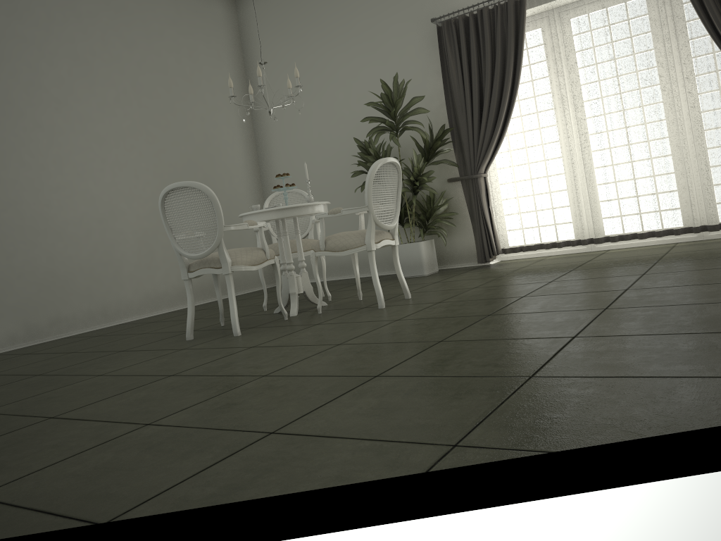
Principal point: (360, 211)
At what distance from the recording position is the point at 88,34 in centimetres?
638

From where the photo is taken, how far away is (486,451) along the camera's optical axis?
4.92 ft

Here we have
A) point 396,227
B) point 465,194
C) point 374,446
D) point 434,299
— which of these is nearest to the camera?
point 374,446

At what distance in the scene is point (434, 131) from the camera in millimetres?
6868

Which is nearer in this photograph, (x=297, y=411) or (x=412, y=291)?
(x=297, y=411)

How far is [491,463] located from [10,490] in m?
1.33

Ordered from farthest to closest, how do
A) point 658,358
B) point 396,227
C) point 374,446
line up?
1. point 396,227
2. point 658,358
3. point 374,446

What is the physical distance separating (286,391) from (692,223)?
4.50 meters

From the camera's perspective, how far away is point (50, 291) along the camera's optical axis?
5667 millimetres

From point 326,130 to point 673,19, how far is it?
12.8 feet

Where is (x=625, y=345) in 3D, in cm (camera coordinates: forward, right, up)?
(231, 99, -50)

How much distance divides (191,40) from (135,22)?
0.79 metres

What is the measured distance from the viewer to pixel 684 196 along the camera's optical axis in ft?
18.3

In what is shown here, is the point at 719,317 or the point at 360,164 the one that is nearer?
the point at 719,317

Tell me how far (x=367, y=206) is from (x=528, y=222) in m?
2.53

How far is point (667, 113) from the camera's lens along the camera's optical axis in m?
5.59

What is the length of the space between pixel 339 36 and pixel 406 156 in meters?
1.71

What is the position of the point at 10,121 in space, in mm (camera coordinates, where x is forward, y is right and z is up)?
(5587, -3142, 810)

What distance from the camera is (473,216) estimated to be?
6487 mm

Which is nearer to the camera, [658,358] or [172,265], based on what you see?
[658,358]

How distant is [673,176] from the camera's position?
18.3ft

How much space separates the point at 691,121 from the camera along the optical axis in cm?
545

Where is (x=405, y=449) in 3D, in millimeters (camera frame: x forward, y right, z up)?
(1595, 117, -609)
